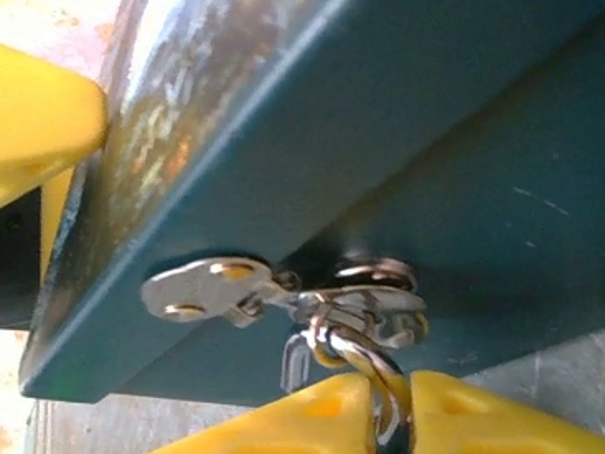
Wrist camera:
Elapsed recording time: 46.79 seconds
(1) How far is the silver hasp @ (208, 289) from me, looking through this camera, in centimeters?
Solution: 8.3 centimetres
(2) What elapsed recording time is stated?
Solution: The stated elapsed recording time is 46.79 seconds.
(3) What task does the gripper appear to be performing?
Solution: The gripper appears to be manipulating the metal fastening on a dark green object.
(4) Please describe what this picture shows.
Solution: The picture shows yellow gripper fingers close to a shiny metal latch and ring attached to a dark green object, with a greyish surface visible below.
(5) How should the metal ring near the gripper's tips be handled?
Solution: Grip it firmly and pull gently.
